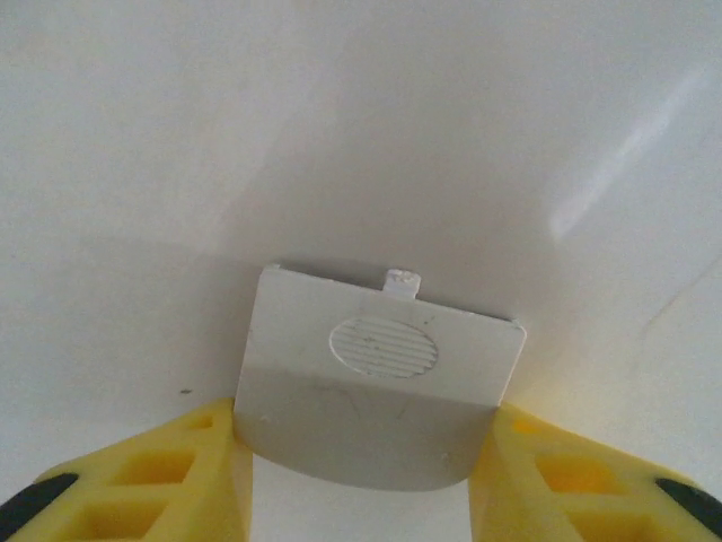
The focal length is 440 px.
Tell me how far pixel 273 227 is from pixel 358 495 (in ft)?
0.228

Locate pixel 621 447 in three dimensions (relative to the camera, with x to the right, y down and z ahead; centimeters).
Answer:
(5.6, 3.8, 9.3)

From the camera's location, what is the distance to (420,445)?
87 mm

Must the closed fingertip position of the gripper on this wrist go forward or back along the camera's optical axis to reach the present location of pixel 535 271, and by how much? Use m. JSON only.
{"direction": "back", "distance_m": 0.017}

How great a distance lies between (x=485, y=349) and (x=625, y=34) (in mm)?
53

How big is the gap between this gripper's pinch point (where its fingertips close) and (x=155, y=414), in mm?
48

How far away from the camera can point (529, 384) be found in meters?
0.088

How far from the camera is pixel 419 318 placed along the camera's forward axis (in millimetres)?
80

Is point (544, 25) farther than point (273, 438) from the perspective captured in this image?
No

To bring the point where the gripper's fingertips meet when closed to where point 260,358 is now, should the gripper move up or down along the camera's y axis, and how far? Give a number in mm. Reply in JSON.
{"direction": "up", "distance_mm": 17}

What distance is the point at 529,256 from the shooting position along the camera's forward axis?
76 mm

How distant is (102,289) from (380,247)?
55 millimetres

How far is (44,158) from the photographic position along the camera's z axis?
7.5cm

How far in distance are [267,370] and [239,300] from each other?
14 mm

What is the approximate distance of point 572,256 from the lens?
2.96 inches

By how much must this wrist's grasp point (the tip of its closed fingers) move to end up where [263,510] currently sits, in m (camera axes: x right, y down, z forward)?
(-0.026, 0.027, 0.018)

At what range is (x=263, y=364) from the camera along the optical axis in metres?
0.083

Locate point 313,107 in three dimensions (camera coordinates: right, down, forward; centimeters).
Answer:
(-0.7, -2.5, 6.8)

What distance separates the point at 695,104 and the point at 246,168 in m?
0.068

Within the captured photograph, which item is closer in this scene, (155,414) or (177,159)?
(177,159)

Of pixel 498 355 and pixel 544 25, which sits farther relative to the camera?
pixel 498 355

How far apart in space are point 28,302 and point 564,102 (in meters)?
0.104

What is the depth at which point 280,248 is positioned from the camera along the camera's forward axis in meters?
0.079

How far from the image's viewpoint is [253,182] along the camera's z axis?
7.4cm

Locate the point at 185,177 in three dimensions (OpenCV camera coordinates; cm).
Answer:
(-2.9, -1.6, 7.4)
